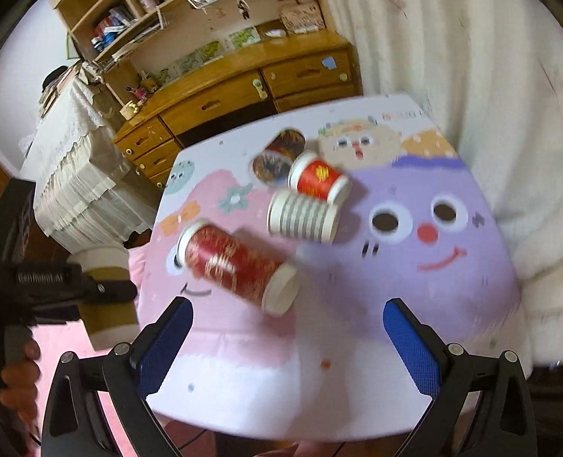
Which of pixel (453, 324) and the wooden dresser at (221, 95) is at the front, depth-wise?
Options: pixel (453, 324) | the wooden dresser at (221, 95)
pixel (453, 324)
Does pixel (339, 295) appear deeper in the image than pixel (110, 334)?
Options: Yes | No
Yes
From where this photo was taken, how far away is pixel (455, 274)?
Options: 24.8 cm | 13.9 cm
24.8 cm
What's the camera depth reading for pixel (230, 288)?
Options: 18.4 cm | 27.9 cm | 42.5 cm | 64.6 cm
27.9 cm
